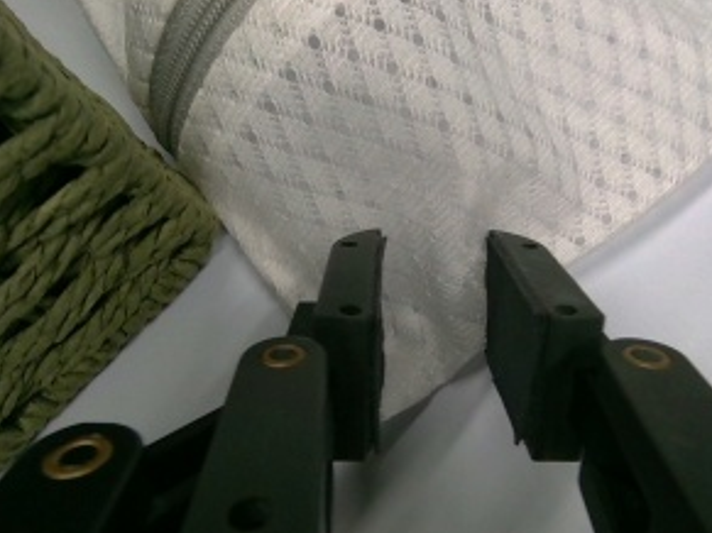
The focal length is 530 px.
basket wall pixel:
(3, 228)
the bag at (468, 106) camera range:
96 mm
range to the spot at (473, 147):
98 mm
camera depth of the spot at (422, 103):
95 mm
